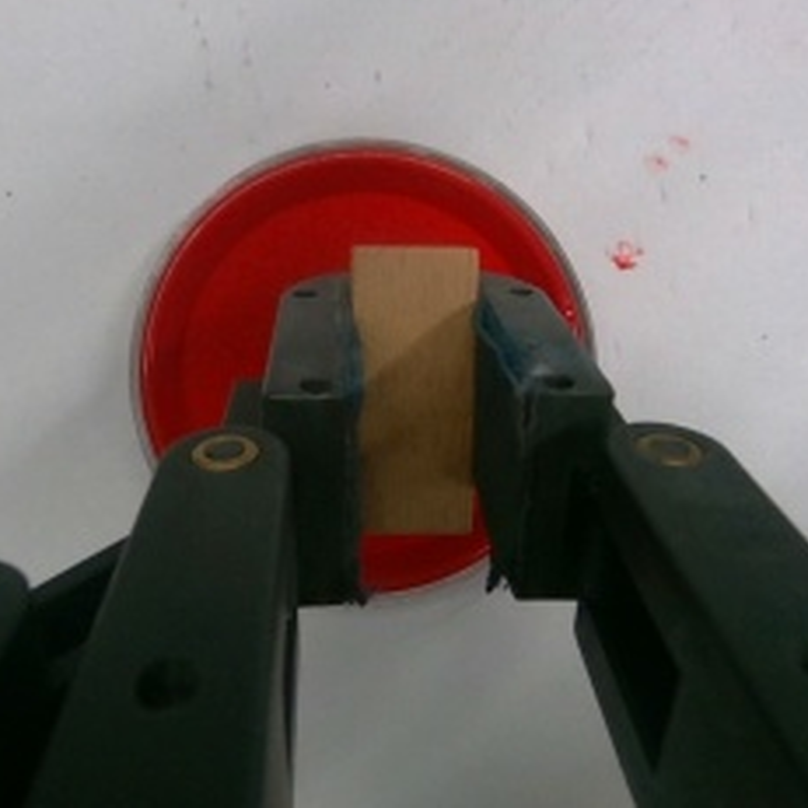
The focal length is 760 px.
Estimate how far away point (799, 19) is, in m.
0.140
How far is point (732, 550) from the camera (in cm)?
6.3
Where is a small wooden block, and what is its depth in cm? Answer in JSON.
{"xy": [414, 285], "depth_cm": 9.7}
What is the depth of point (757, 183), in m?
0.141
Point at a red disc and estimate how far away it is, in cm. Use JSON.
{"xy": [337, 197], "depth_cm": 13.1}
